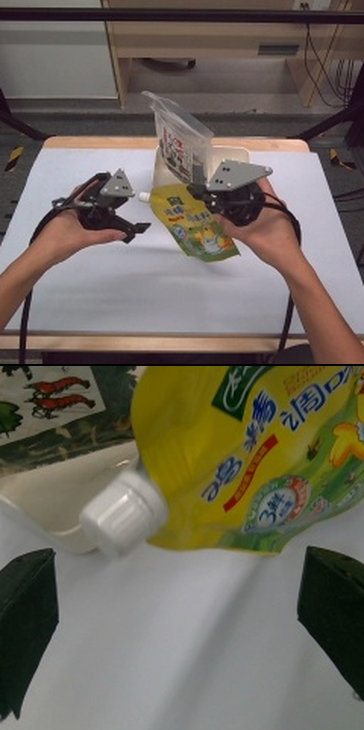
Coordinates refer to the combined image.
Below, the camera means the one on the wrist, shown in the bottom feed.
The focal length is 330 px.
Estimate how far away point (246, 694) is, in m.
0.21
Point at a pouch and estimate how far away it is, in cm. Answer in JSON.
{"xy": [279, 444], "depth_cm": 13.6}
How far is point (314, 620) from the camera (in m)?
0.09
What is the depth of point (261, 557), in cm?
24.7
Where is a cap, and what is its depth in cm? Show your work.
Location: (121, 513)
Edges: (93, 538), (157, 487)
Size in the image = √((157 - 93)² + (538 - 487)²) = 82 px
Actual size ≈ 2.4 cm
Distance = focal length · actual size / size in the image = 330 · 2.4 / 82 = 9.7 cm
